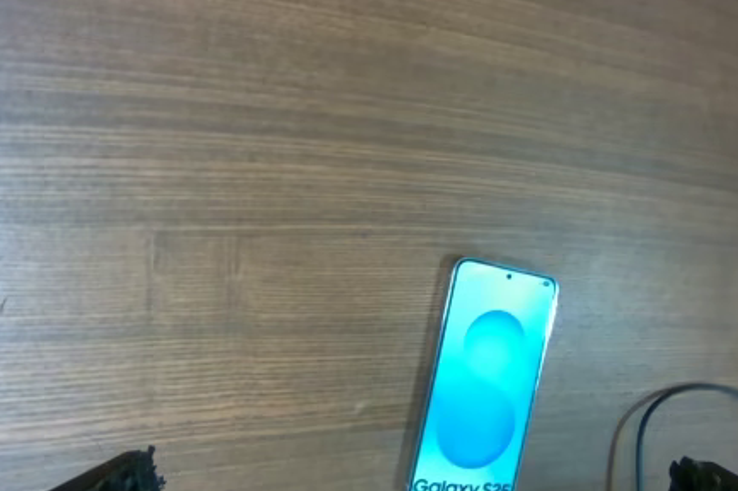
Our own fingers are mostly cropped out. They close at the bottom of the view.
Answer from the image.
**Would a move to the left bring the gripper in line with the blue-screened smartphone near (500,307)?
a: No b: Yes**
a

**Does the TCP fall short of the blue-screened smartphone near (500,307) after 50 cm along its heading?
a: No b: Yes**
a

